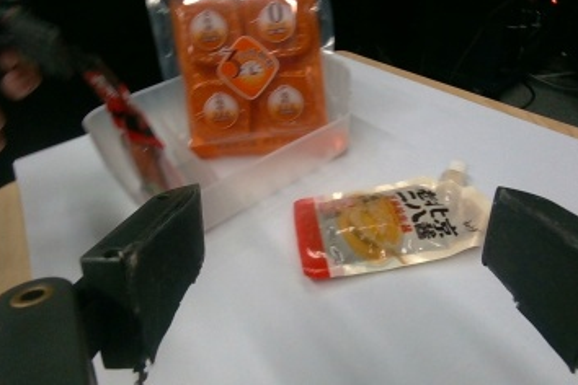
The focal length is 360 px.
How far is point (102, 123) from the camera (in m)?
0.340
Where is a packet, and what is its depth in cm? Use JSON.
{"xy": [399, 225], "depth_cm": 28.1}
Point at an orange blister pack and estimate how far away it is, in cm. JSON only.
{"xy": [247, 36], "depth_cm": 35.1}
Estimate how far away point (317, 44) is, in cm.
36.3
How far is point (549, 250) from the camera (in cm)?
7.2
